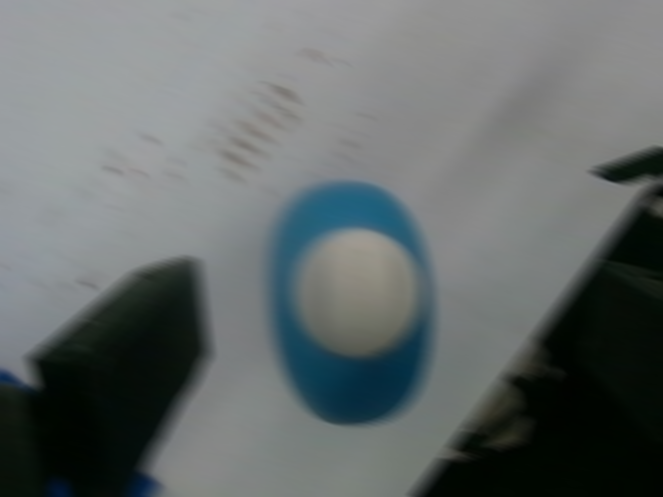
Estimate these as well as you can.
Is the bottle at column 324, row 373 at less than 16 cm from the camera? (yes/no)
yes

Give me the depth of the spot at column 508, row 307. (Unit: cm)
It's 30.5 cm away.

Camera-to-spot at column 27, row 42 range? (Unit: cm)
It's roughly 30.1 cm from the lens.

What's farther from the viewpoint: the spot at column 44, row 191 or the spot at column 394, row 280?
The spot at column 44, row 191, I'd say.

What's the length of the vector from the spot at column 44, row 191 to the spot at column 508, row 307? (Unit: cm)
Around 31.9 cm.

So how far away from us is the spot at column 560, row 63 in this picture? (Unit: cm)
Looks like 30.8 cm.

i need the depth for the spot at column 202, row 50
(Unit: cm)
I'd estimate 30.3 cm.

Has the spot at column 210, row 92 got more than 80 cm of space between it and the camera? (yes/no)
no

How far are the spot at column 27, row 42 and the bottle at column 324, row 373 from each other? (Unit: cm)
The distance is about 31.3 cm.

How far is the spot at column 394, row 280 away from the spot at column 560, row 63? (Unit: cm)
My estimate is 28.4 cm.

